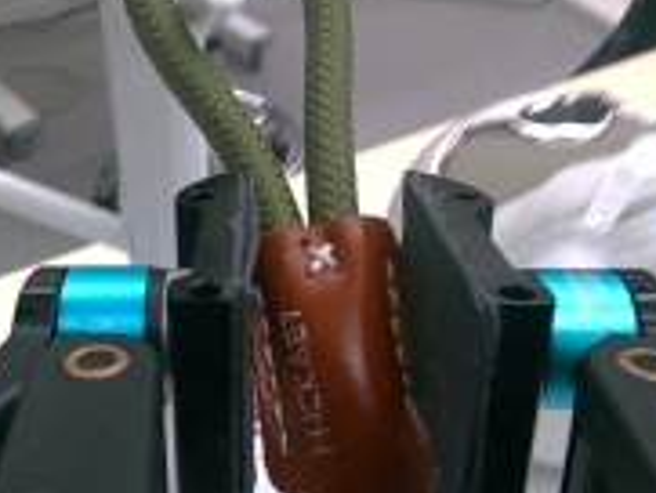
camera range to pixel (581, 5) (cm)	221
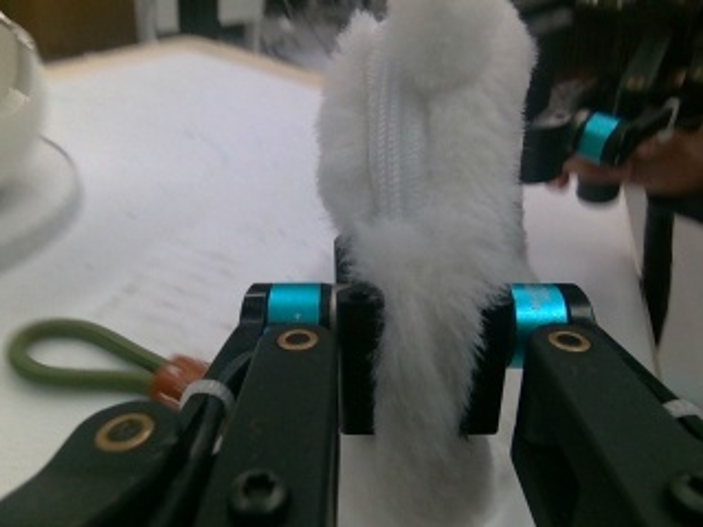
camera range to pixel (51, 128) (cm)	34
